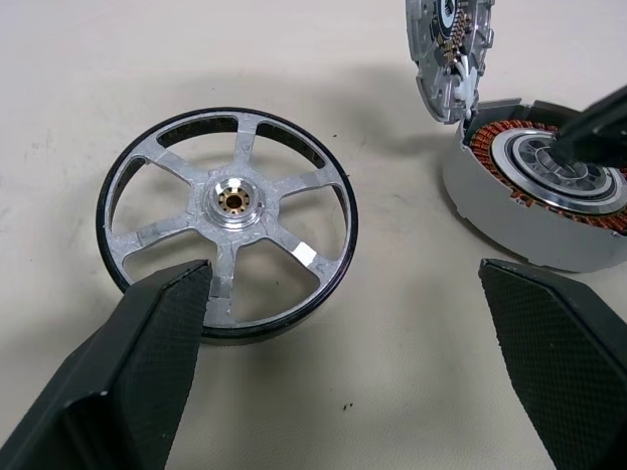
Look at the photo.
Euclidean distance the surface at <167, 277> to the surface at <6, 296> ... 7.7 cm
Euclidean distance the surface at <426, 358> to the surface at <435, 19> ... 12.6 cm
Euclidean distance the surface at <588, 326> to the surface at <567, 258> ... 10.2 cm
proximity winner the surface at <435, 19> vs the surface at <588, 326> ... the surface at <588, 326>
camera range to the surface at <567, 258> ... 15.2 cm
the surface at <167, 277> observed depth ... 8.1 cm
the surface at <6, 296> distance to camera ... 12.1 cm
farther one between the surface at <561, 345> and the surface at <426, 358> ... the surface at <426, 358>
